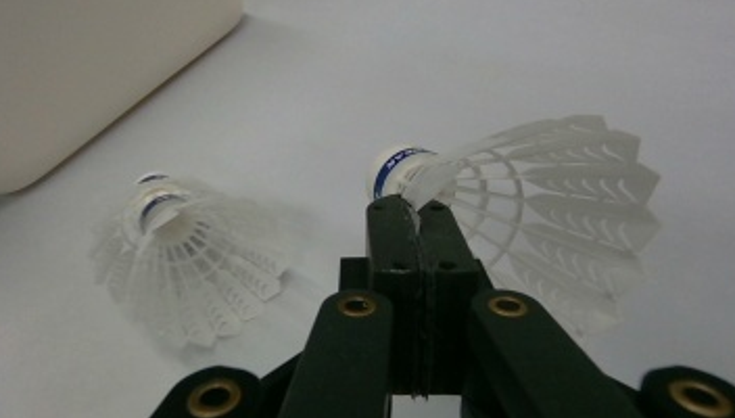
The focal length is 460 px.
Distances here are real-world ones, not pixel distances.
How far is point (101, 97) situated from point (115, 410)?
21.1cm

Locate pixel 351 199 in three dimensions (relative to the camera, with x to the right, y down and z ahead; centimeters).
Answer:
(-0.8, -0.5, 22.5)

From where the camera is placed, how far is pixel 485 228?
0.429ft

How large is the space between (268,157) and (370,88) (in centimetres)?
7.7

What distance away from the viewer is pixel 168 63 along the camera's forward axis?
329mm

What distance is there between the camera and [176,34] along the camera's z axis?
1.069ft

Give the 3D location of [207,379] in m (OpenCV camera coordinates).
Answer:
(-0.021, 0.022, 0.060)

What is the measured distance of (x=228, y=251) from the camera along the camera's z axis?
8.74 inches

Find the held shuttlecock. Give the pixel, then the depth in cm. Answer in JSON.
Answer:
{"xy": [539, 205], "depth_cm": 11.9}

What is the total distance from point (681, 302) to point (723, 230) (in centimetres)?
3.7

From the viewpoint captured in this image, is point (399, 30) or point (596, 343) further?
point (399, 30)

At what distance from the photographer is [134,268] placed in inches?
8.74

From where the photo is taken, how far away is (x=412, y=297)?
7.9 centimetres

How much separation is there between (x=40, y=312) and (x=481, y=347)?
243 millimetres

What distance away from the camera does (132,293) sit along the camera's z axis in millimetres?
219

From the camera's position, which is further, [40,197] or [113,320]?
[40,197]

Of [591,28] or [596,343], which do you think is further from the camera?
[591,28]

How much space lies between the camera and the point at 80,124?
0.971 feet
